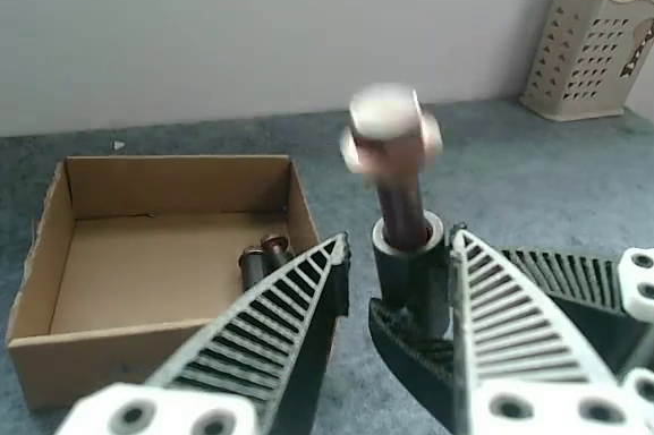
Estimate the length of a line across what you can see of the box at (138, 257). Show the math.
Physical size ≈ 16.7 cm
Edge pixels: (15, 298), (305, 204)
Size in the image = √((305 − 15)² + (298 − 204)²) = 305 px
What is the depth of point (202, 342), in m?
0.093
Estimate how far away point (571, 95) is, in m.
0.666
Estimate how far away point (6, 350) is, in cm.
27.0
